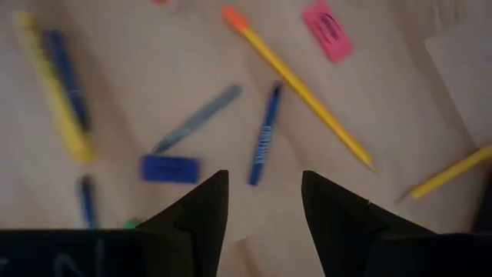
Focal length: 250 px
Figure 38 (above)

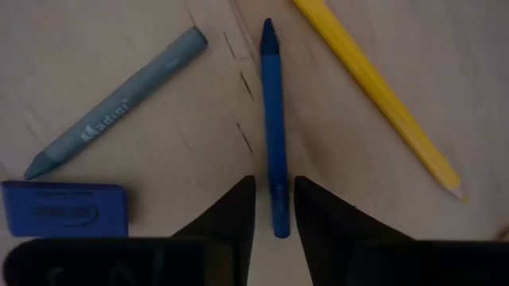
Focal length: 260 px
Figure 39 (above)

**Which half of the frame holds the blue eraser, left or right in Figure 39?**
left

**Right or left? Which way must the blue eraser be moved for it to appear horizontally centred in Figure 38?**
right

